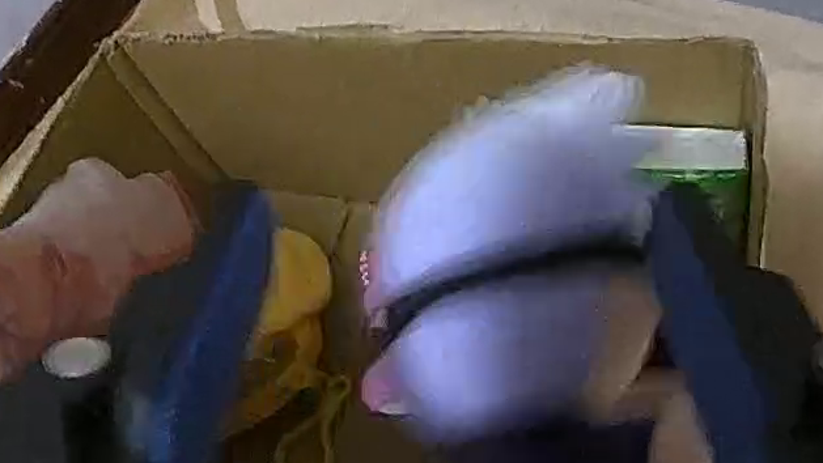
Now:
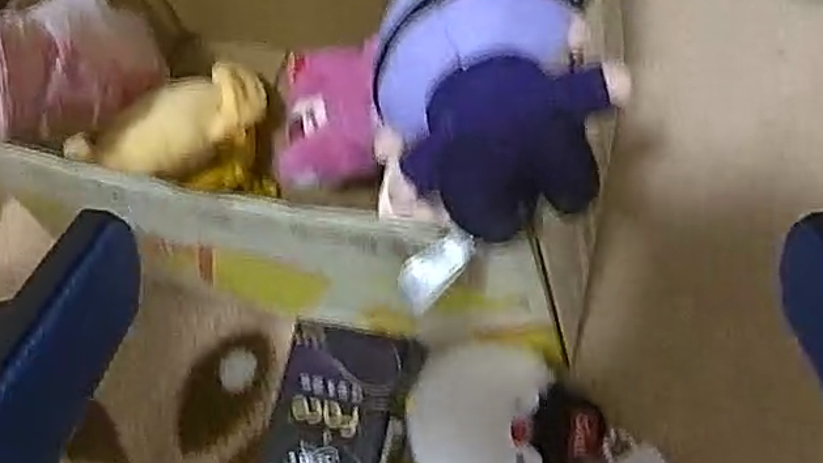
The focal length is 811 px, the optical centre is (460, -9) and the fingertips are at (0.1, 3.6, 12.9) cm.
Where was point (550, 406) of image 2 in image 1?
out of view
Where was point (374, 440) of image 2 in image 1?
out of view
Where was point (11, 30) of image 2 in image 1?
[5, 258]
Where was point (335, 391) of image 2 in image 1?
out of view
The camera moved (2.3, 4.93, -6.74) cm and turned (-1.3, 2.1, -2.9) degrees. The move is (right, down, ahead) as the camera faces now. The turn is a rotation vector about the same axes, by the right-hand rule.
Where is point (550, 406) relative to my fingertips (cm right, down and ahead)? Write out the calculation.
Same point in image 1: out of view, so can't triangulate
Depth by eye: about 23.8 cm
Right of the camera: about 2.9 cm
Down from the camera: about 13.5 cm
From the fingertips = (right, down, depth) - fingertips = (2.9, 13.5, 23.8) - (0.1, 3.6, 12.9) = (2.8, 9.9, 10.9) cm
If I closed now, would that point be between the fingertips? no
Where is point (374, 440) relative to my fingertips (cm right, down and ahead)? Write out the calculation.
Same point in image 1: out of view, so can't triangulate
Depth by eye: about 24.8 cm
Right of the camera: about -3.0 cm
Down from the camera: about 15.5 cm
From the fingertips = (right, down, depth) - fingertips = (-3.0, 15.5, 24.8) - (0.1, 3.6, 12.9) = (-3.1, 11.9, 11.9) cm
If I closed now, would that point be between the fingertips? no
